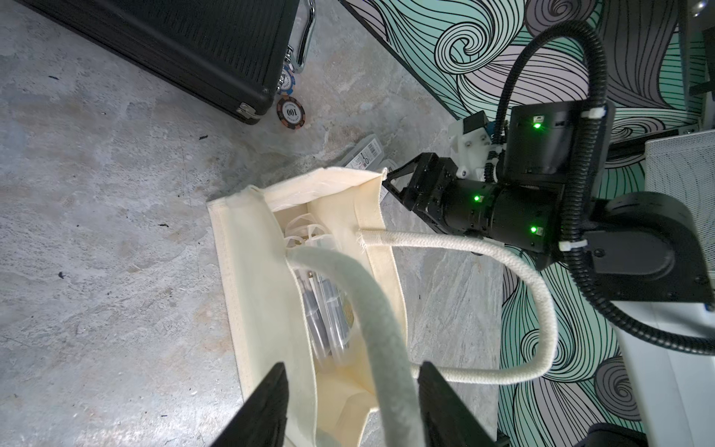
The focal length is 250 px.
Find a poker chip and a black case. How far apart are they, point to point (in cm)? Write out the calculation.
Poker chip: pixel (291, 112), depth ~ 34.4 cm
Black case: pixel (214, 45), depth ~ 23.5 cm
Difference in the image plane ~ 4.8 cm
Depth difference = 34.4 - 23.5 = 10.9 cm
Distance = sqrt(difference in the image plane**2 + depth difference**2) = sqrt(4.8**2 + 10.9**2) = 11.9 cm
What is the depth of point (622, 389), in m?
0.570
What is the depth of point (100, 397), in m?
0.211
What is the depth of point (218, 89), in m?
0.249
